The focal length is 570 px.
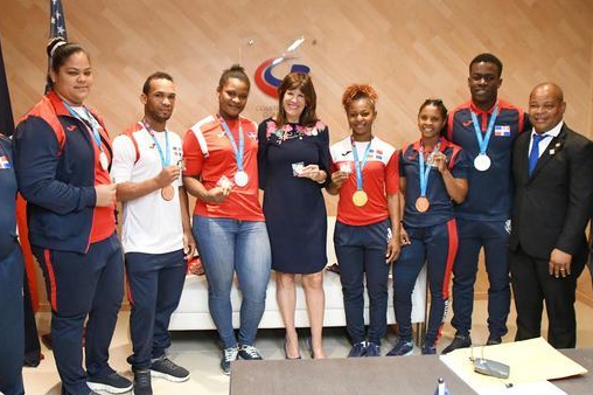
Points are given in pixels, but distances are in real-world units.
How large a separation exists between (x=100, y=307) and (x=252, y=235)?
3.08 ft

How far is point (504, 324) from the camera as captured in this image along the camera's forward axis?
371cm

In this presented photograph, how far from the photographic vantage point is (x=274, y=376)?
177 cm

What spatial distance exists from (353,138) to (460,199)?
75 cm

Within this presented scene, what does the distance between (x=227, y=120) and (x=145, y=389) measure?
5.24 ft

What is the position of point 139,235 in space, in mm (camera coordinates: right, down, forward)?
(-865, 209, 3116)

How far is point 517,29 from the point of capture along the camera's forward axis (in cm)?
485

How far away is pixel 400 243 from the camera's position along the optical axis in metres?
3.59

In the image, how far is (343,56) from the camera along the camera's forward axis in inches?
185

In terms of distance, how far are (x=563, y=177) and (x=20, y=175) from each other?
109 inches

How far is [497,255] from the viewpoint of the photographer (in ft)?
11.8

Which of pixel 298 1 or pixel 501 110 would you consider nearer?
pixel 501 110

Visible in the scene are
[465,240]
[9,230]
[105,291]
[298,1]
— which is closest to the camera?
[9,230]

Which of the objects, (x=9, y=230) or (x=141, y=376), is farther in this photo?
(x=141, y=376)

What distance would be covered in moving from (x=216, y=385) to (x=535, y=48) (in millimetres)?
3747

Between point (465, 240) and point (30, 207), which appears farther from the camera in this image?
point (465, 240)

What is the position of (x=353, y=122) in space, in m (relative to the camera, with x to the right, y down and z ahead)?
(0.34, -0.45, 3.42)

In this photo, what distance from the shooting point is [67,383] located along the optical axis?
3.03 metres

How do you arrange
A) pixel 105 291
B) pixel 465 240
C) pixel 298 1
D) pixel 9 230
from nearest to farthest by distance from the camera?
pixel 9 230 → pixel 105 291 → pixel 465 240 → pixel 298 1

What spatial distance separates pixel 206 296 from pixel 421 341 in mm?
1503

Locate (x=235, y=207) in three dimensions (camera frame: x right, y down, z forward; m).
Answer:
(-0.36, 0.06, 3.34)

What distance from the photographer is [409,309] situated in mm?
3719

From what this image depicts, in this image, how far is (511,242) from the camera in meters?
3.43
